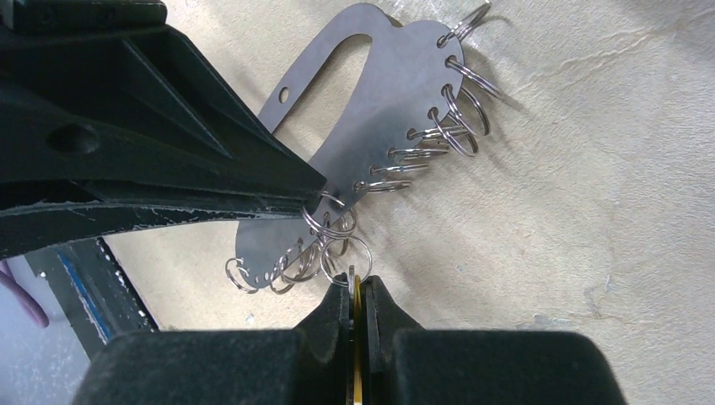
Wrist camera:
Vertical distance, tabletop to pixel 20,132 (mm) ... 114
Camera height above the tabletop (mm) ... 147
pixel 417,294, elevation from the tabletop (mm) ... 0
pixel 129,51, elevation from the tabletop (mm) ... 80
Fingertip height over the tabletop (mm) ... 25
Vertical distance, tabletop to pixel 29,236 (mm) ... 109
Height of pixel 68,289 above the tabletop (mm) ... 0
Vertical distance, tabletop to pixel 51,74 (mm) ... 101
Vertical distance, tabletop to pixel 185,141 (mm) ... 74
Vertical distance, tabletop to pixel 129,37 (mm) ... 79
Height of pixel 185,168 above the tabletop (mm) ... 80
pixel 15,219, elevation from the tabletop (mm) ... 112
